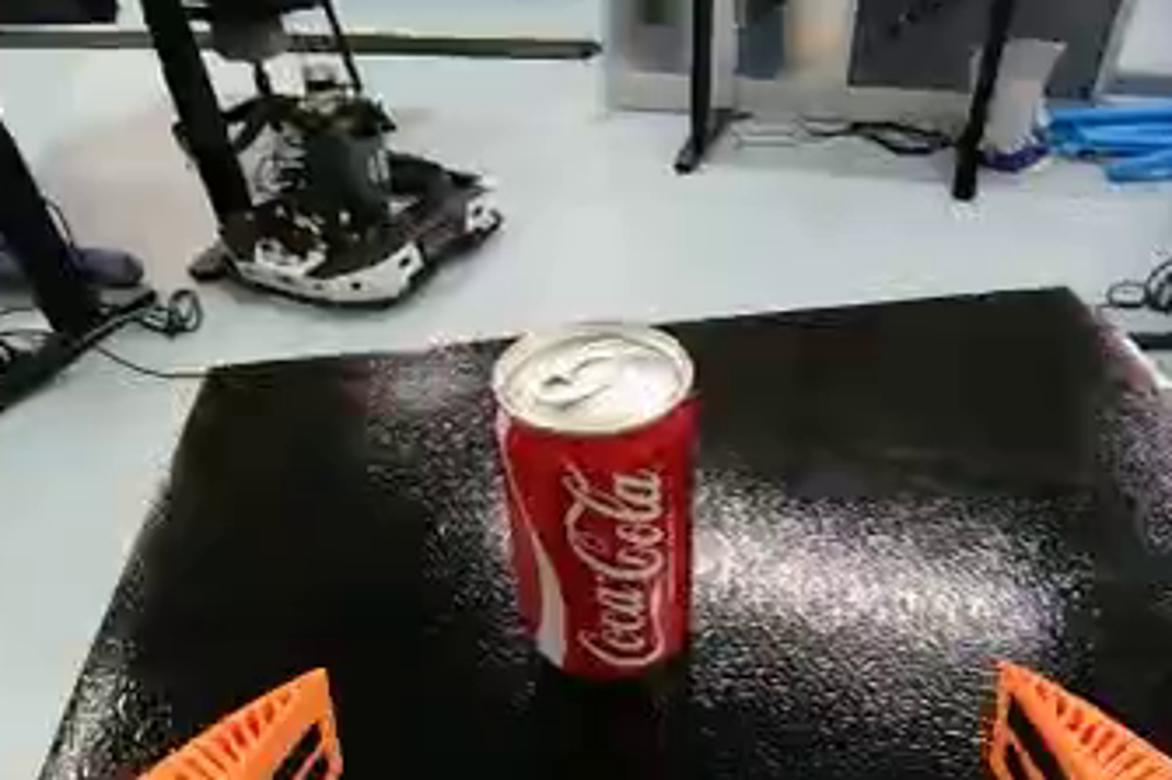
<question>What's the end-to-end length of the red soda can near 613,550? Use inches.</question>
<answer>4.4</answer>
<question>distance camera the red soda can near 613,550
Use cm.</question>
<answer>23.7</answer>
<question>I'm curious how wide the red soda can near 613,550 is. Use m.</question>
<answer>0.054</answer>
